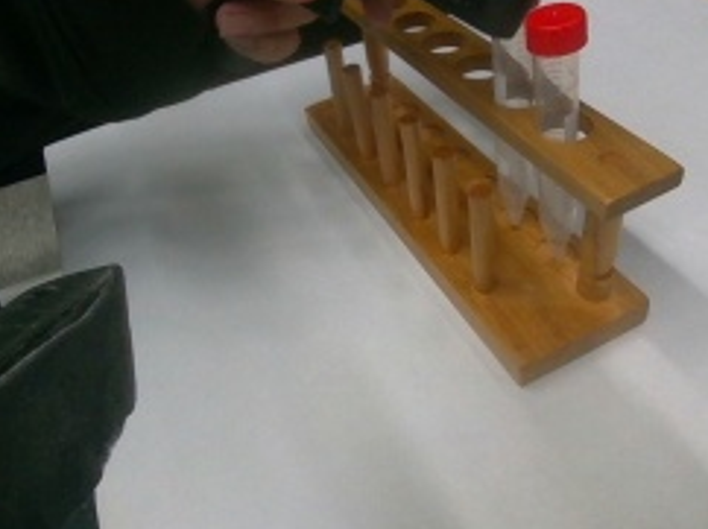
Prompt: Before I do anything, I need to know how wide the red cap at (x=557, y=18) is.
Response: That'd be about 0.8in.

